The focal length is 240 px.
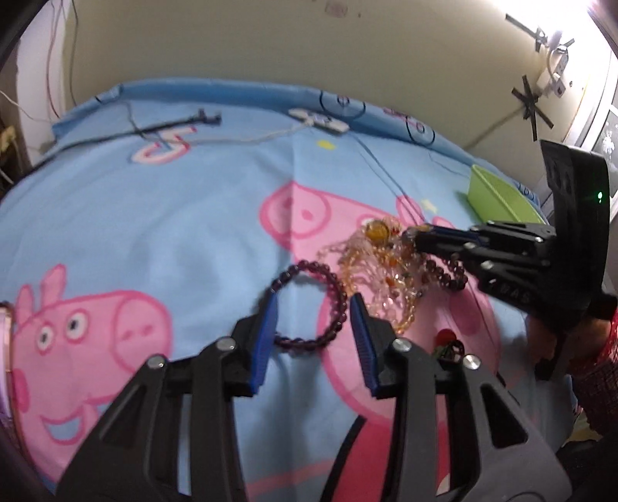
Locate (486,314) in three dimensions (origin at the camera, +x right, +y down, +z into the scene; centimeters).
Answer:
(16.6, 6.1, 17.3)

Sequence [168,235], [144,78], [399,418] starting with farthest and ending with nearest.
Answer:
[144,78], [168,235], [399,418]

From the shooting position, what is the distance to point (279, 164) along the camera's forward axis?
0.234m

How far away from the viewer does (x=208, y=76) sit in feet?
0.984

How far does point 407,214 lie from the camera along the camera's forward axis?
9.28 inches

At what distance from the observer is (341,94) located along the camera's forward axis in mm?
350

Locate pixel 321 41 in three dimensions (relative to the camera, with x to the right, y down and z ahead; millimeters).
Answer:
(19, -335, 274)

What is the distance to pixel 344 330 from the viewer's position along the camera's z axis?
5.48 inches

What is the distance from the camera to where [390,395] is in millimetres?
66

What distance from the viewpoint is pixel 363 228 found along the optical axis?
19.6 cm

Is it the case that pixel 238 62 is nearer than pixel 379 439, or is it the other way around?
pixel 379 439

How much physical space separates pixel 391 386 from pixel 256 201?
16.8 centimetres

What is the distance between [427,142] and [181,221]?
42.6 centimetres

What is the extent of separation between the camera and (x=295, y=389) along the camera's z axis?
11.0 cm

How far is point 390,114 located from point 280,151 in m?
0.239

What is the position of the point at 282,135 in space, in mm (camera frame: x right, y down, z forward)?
(-35, -151, 284)

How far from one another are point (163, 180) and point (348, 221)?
0.570ft

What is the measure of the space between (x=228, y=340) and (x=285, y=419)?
5.9 cm

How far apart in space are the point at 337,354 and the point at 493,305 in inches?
6.92

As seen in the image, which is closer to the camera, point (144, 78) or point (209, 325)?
point (209, 325)

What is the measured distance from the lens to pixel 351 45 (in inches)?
10.93

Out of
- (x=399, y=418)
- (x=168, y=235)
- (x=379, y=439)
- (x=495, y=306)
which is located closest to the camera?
(x=399, y=418)
